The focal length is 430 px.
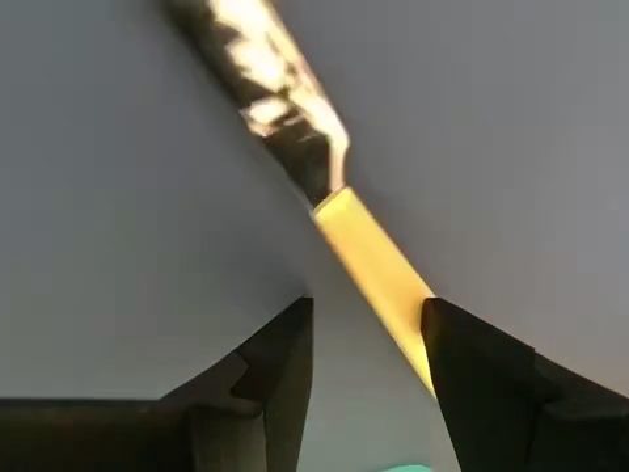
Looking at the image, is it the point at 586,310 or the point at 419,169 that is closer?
the point at 419,169

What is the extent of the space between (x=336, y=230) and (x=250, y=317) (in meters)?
0.030

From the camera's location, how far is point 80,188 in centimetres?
7.8

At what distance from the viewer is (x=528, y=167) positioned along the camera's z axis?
0.108 metres

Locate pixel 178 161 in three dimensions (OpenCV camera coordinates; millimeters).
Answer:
(-26, -14, 81)

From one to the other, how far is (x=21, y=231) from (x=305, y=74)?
0.059 m

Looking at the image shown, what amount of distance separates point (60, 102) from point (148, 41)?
0.058 ft

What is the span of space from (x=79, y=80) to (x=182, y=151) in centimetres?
2.0

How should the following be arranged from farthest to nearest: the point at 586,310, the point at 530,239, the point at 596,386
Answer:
the point at 586,310 → the point at 530,239 → the point at 596,386

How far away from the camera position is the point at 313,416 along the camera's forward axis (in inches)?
4.88

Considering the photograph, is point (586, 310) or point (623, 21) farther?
point (586, 310)

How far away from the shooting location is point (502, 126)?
0.328 feet

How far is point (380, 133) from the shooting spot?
0.298 ft

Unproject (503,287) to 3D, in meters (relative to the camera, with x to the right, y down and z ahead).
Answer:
(0.057, 0.016, 0.126)

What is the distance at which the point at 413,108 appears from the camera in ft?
0.298

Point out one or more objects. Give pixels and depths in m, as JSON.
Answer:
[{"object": "silver blade", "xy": [260, 79], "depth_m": 0.077}, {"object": "yellow handle", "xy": [363, 256], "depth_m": 0.096}]

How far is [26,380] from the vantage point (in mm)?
91

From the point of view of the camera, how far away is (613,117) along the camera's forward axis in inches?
4.33
